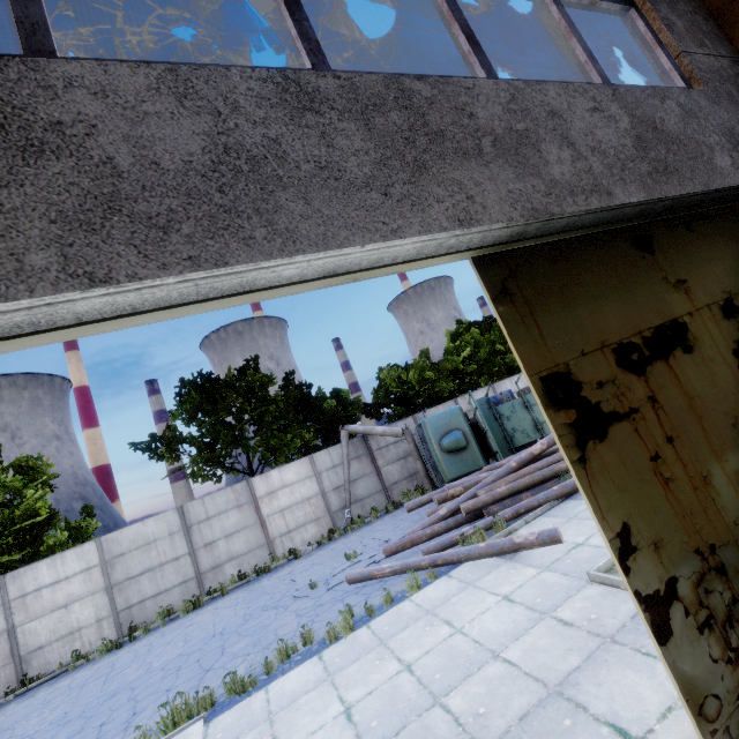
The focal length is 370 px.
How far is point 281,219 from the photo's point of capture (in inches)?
54.1

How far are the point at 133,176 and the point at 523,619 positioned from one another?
6.91 m

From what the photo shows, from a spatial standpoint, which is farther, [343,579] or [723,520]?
[343,579]

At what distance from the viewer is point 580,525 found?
25.9 ft

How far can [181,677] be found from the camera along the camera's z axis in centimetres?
832

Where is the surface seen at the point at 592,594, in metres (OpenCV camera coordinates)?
(3.33, 3.34, 5.50)

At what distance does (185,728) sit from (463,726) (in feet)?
16.0

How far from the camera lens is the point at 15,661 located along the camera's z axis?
1251cm

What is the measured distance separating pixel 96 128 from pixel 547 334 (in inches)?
81.7

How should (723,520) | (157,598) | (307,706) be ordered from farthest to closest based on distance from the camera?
(157,598), (307,706), (723,520)

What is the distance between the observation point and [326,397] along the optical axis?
2238cm

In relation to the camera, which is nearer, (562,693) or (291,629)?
(562,693)

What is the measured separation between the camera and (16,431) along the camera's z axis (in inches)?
2980

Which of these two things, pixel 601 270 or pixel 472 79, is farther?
pixel 601 270

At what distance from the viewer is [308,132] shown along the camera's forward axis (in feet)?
5.07

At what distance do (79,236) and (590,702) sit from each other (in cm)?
565

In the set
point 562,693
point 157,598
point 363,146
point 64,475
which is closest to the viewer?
point 363,146

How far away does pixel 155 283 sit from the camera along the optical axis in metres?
1.19

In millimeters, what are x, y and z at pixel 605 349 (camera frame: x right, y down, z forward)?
(1296, -111, 2027)

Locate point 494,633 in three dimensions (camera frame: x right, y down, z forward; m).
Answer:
(1.87, 3.93, 5.50)

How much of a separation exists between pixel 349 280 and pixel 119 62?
3.75 ft

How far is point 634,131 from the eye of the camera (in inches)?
95.6

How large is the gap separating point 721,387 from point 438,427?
539 inches
